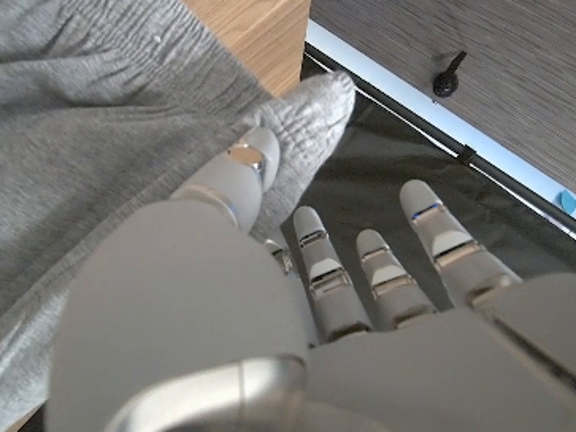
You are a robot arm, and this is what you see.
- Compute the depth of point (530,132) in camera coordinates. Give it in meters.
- The camera sees point (530,132) at a depth of 1.32 meters.
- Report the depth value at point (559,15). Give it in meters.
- From the lens, point (559,15) is about 1.19 meters away.
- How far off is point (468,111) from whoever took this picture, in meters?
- Point (468,111) has a depth from the camera of 1.40 meters.
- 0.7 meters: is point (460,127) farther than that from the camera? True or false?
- True.
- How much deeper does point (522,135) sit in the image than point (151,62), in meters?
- The difference in camera distance, point (522,135) minus point (151,62), is 1.16 meters.
